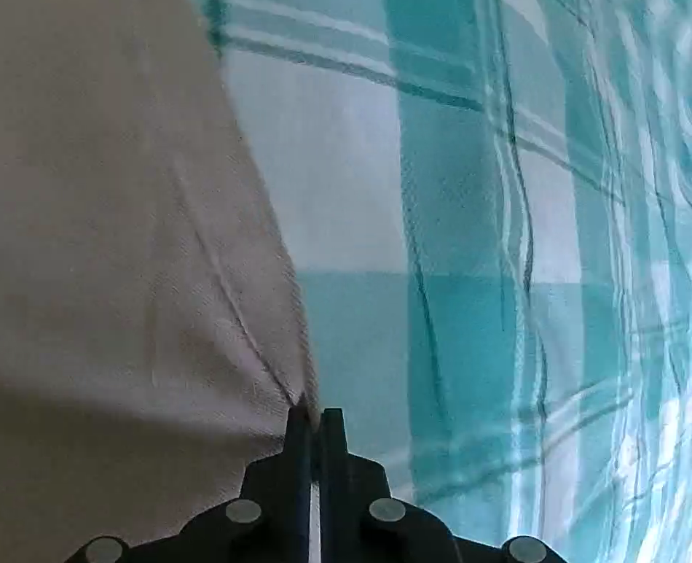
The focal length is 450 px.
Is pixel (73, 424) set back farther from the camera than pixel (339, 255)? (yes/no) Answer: no
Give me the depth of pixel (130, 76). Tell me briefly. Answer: From the lens, pixel (130, 76) is about 3.3 in away.
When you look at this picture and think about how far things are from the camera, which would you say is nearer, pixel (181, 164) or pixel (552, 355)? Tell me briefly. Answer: Between pixel (181, 164) and pixel (552, 355), the one that comes first in depth is pixel (181, 164).
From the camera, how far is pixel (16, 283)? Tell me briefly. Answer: The z-distance from the camera to pixel (16, 283) is 2.8 in.
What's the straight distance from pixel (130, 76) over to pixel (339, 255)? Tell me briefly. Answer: A straight line from pixel (130, 76) to pixel (339, 255) would be 2.6 in long.
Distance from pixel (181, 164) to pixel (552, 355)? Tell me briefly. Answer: In the real scene, pixel (552, 355) and pixel (181, 164) are separated by 6.2 in, point to point.
